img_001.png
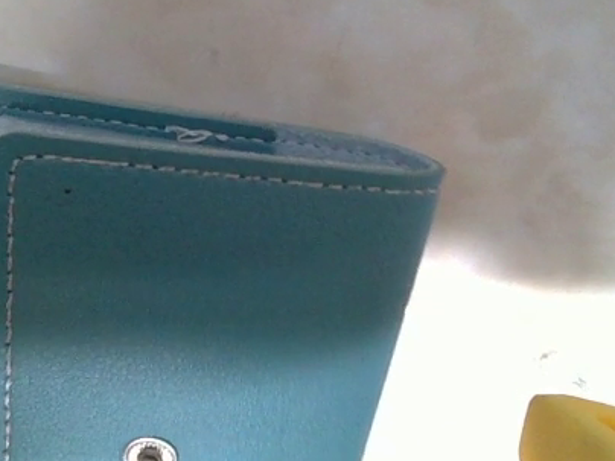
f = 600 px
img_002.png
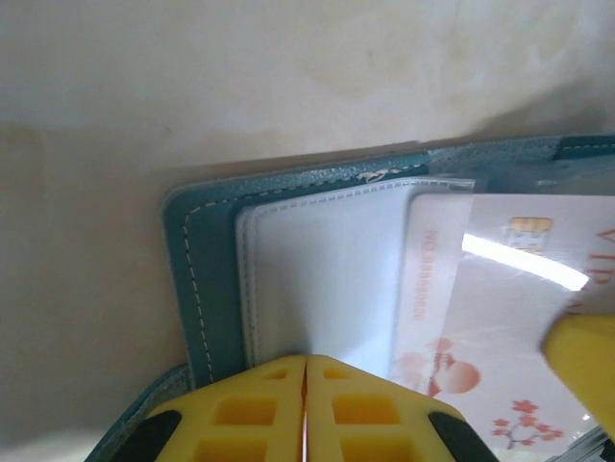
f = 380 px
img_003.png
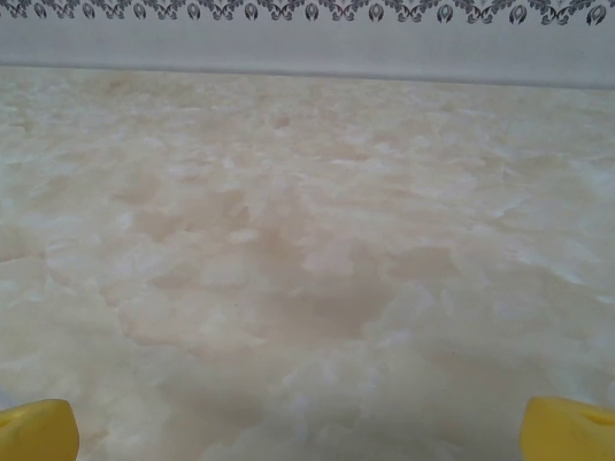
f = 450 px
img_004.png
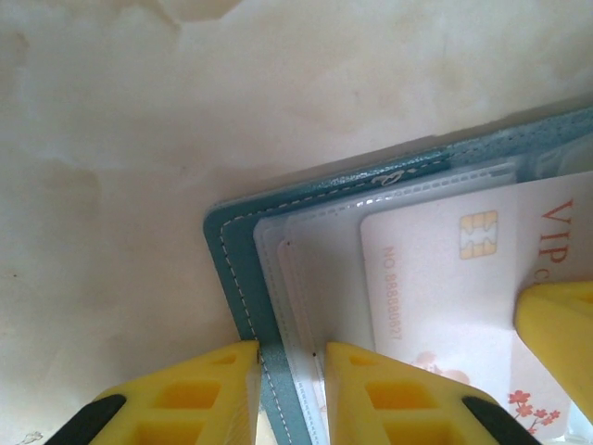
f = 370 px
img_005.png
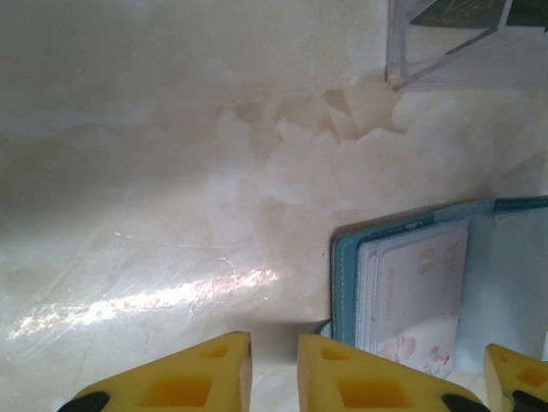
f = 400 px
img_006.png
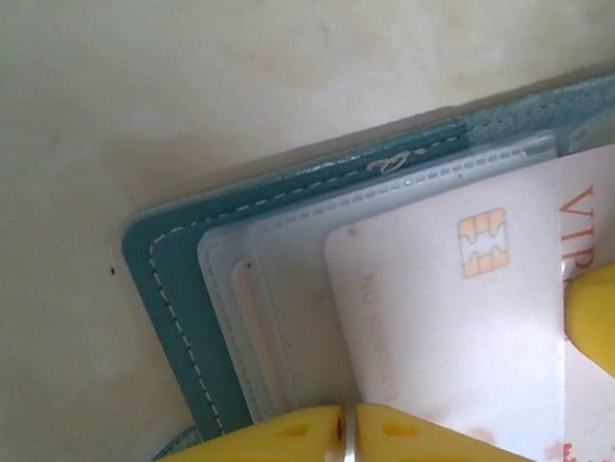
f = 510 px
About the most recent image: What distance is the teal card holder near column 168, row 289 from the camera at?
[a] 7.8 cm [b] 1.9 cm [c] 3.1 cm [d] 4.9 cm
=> [a]
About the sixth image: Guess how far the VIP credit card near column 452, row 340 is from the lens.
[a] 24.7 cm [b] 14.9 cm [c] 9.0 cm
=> [c]
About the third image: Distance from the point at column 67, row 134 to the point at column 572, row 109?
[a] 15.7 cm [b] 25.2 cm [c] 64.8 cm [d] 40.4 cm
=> [d]
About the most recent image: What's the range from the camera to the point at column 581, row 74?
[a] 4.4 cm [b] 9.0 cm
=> [b]
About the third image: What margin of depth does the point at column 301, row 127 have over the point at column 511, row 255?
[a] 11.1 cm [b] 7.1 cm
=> [a]
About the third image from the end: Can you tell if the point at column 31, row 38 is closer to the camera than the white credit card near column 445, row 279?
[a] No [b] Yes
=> [b]
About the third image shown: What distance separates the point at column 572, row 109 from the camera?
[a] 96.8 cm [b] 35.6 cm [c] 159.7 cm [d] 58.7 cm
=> [b]
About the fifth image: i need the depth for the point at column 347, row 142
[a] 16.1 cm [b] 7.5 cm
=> [a]
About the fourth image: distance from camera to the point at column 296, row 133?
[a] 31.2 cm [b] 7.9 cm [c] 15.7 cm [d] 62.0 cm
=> [b]
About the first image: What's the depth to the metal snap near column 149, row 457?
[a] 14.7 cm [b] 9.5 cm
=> [b]
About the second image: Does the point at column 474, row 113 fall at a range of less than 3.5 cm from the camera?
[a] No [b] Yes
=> [a]
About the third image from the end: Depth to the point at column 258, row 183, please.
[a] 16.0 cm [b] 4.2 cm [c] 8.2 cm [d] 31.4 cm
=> [c]
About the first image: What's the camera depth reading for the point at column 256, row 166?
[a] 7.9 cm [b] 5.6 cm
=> [a]
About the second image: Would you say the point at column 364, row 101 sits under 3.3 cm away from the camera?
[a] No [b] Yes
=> [a]
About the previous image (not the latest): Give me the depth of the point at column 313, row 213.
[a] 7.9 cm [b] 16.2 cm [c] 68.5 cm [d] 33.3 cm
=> [b]
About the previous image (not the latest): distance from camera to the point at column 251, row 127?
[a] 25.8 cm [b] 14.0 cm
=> [b]
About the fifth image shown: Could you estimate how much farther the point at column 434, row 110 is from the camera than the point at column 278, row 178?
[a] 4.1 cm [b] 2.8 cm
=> [b]
